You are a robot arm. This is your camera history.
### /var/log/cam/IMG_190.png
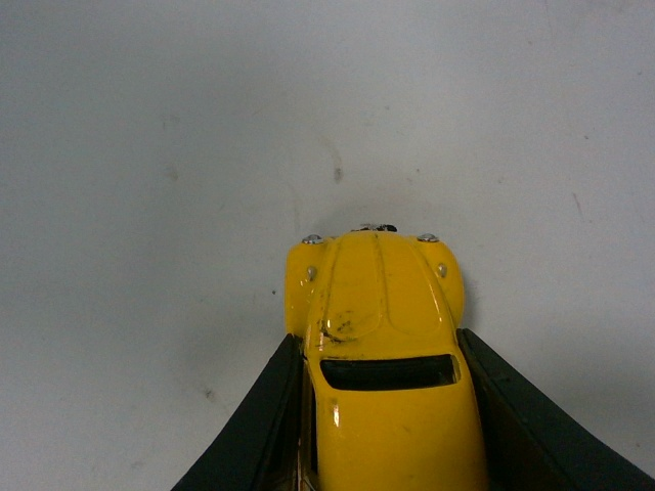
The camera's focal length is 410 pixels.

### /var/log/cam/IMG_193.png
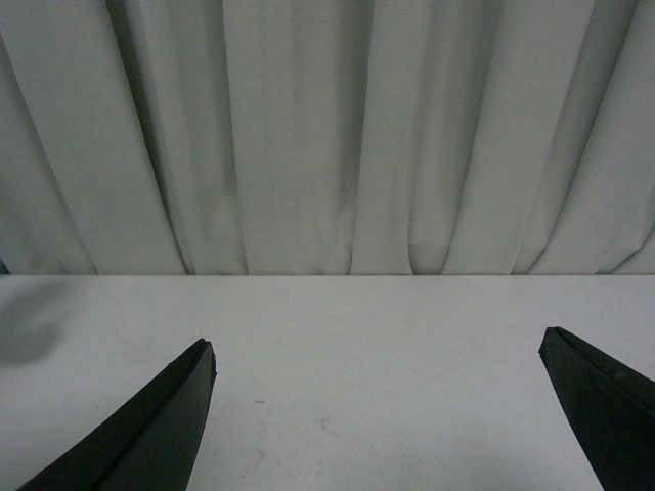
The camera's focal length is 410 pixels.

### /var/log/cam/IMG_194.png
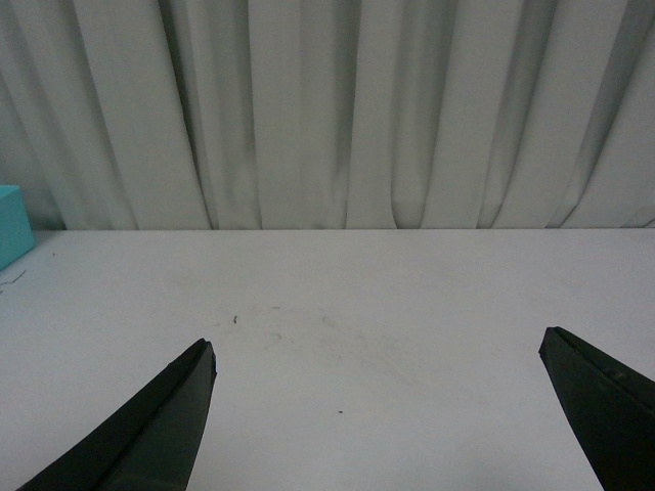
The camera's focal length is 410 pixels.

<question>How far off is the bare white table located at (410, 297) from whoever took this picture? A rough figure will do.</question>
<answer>About 54 centimeters</answer>
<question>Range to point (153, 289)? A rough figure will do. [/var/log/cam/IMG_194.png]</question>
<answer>About 56 centimeters</answer>
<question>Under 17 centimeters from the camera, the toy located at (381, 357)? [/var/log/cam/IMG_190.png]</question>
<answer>Yes</answer>
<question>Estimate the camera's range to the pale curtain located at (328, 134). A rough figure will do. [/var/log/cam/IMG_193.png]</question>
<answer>About 44 centimeters</answer>
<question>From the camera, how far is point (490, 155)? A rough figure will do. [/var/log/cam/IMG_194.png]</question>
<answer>About 60 centimeters</answer>
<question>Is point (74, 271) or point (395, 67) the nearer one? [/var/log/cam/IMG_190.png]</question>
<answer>Point (74, 271)</answer>
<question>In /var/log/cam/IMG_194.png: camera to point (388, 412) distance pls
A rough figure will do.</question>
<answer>About 39 centimeters</answer>
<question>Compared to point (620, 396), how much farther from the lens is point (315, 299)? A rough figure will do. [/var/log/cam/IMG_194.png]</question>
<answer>About 46 centimeters</answer>
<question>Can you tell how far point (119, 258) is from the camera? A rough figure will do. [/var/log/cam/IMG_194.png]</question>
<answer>About 63 centimeters</answer>
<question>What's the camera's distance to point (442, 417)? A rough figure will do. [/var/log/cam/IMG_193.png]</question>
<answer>About 38 centimeters</answer>
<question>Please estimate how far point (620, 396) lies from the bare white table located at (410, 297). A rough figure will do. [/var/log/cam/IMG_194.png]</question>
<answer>About 47 centimeters</answer>
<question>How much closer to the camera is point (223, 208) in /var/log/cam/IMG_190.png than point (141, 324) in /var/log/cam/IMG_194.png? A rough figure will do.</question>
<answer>37 centimeters</answer>
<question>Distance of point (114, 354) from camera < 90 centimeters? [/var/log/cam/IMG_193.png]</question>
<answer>Yes</answer>
